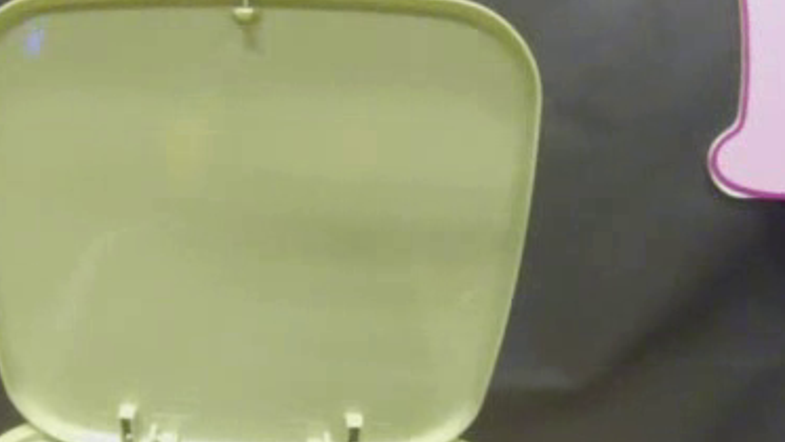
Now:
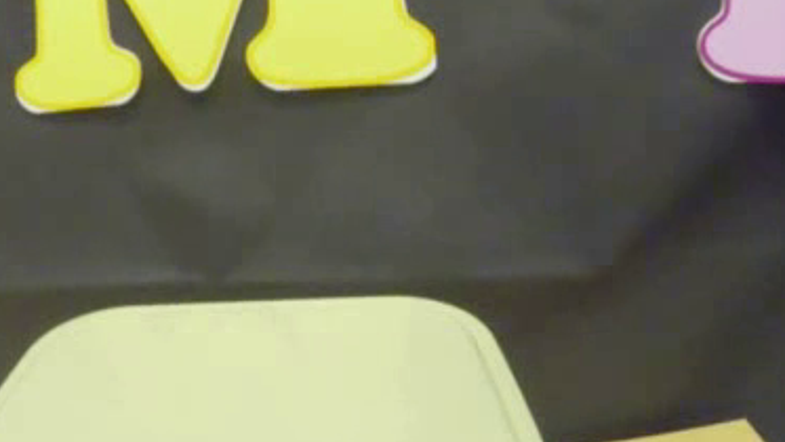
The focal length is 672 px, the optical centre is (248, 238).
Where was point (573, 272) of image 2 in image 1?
[560, 383]
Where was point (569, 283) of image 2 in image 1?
[554, 393]
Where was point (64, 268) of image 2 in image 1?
hidden
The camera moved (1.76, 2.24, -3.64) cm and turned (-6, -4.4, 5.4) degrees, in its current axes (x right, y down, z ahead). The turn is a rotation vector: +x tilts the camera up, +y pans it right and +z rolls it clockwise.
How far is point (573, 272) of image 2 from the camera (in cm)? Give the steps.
In image 1: (560, 383)
Lens distortion: too large to triangulate
Depth by eye ≈ 49.9 cm
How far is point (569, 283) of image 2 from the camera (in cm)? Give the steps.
In image 1: (554, 393)
Lens distortion: too large to triangulate
Depth by eye ≈ 50.4 cm
